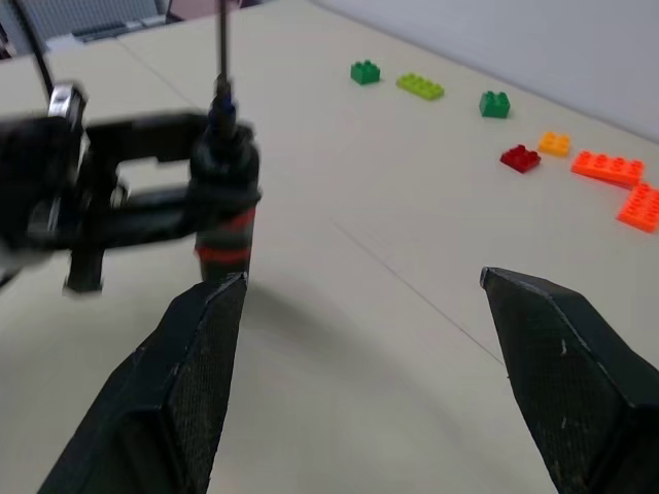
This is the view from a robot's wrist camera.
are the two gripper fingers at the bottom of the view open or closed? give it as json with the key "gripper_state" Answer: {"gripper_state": "open"}
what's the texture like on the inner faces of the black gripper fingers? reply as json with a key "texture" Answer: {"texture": "fine mesh-like grid"}
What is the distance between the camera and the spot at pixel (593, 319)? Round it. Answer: 7 centimetres
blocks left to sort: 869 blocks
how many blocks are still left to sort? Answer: there are 869 blocks left to sort.
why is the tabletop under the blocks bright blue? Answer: it's not blue, it's a pale off-white
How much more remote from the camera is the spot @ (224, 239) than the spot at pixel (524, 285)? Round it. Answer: 12 centimetres
